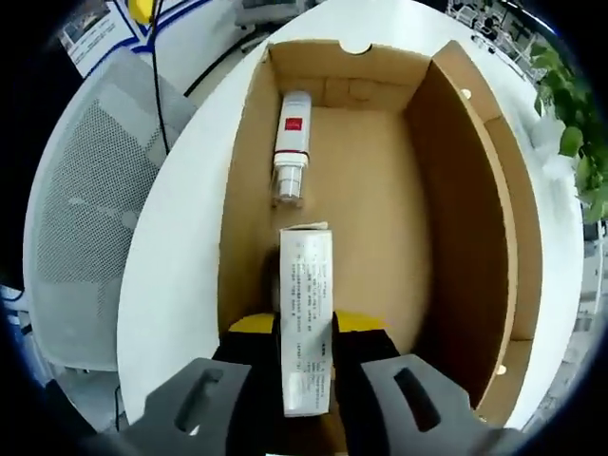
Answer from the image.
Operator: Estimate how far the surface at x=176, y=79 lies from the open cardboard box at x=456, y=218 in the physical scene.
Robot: Close to 185.8 centimeters.
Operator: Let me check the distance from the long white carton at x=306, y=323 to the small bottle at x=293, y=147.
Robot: Approximately 12.7 centimeters.
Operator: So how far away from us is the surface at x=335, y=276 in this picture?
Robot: Estimated at 15.7 centimeters.
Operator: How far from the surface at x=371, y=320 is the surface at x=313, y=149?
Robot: About 15.4 centimeters.
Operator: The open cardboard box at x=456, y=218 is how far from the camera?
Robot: Roughly 12.4 centimeters.
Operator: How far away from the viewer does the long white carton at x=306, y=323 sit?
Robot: Its depth is about 9.0 centimeters.
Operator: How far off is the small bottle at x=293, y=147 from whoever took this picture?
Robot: Estimated at 15.3 centimeters.
